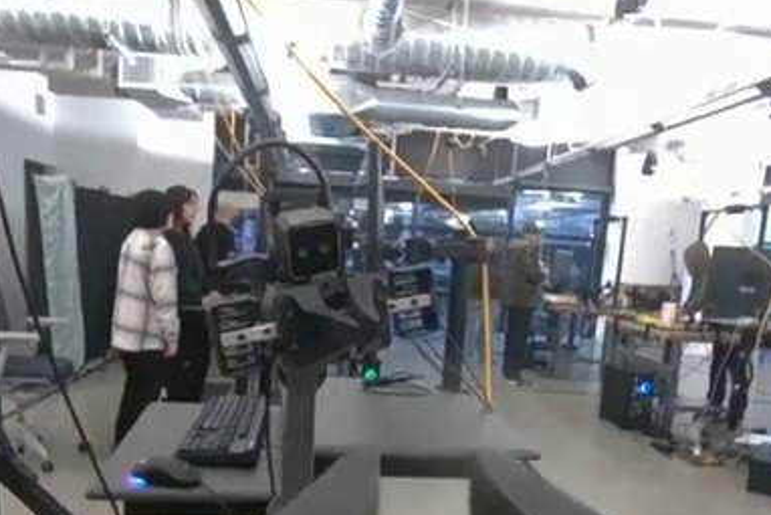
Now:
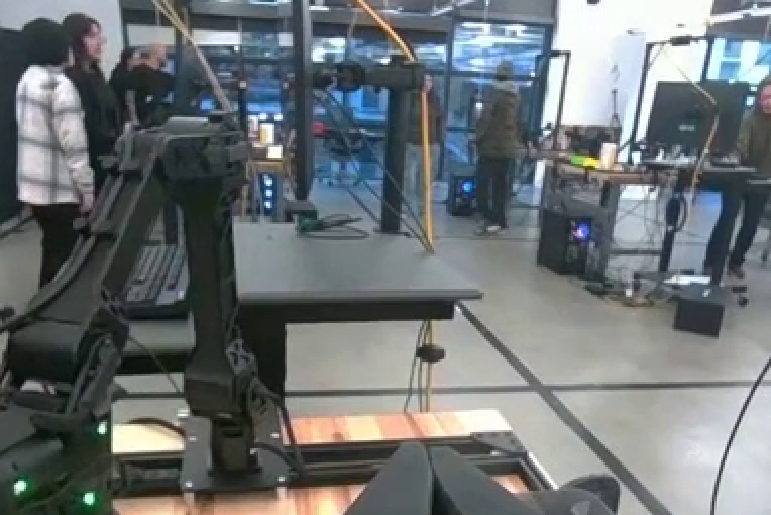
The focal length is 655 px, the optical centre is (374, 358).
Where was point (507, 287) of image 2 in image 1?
[569, 441]
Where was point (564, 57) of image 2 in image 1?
[621, 222]
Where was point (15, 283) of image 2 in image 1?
[92, 420]
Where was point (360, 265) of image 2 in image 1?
[422, 421]
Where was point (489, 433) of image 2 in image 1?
out of view
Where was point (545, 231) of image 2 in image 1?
[607, 386]
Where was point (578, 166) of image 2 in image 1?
[639, 323]
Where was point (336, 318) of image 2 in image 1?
[397, 472]
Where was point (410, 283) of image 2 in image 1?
[471, 441]
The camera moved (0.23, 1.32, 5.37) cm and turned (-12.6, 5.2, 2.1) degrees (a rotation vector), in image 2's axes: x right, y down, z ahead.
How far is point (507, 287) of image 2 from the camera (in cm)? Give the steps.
Match in image 1: (569, 441)
Lens distortion: small
Without the rotation = (569, 441) rotated by (12.6, -5.2, -2.1) degrees = (505, 290)
Disparity in y = 290 - 287 = 3 px, too small to triangulate
Depth: about 478.0 cm
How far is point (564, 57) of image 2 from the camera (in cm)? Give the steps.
Match in image 1: (621, 222)
Lens distortion: small
Without the rotation = (621, 222) rotated by (12.6, -5.2, -2.1) degrees = (563, 60)
Disparity in y = 60 - 57 = 3 px, too small to triangulate
Depth: about 509.5 cm
